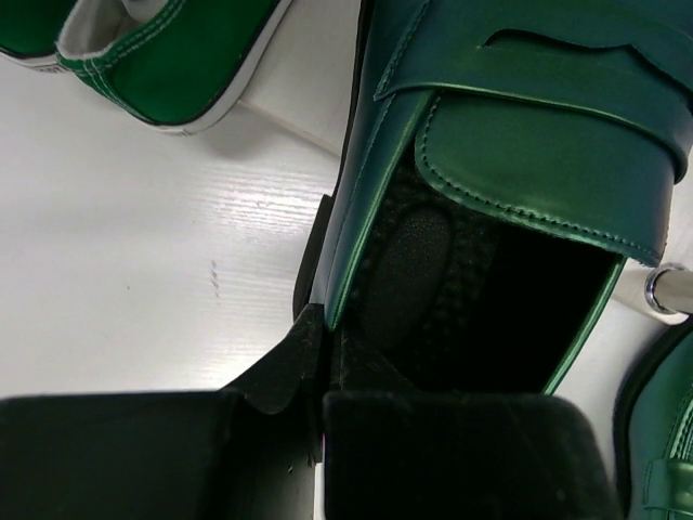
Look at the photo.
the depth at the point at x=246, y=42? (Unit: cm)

20.5

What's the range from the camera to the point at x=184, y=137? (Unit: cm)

29.7

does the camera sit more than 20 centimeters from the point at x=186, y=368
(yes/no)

Yes

